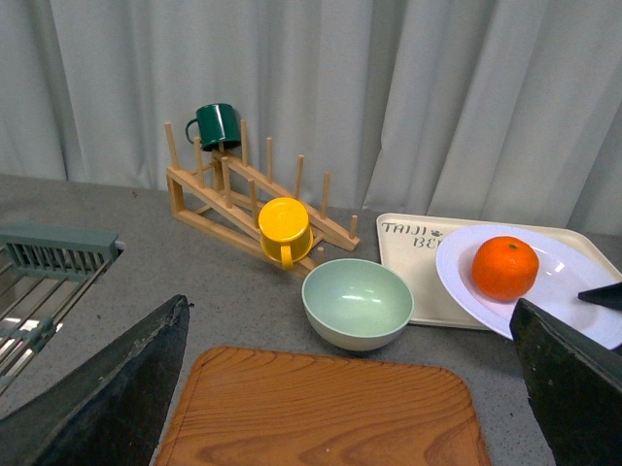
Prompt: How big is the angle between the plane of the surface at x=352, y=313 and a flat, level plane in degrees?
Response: 4°.

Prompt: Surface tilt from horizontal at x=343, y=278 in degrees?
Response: 61°.

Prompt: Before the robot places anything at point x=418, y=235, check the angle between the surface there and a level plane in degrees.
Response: 1°.

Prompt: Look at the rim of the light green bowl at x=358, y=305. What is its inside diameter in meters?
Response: 0.130 m.

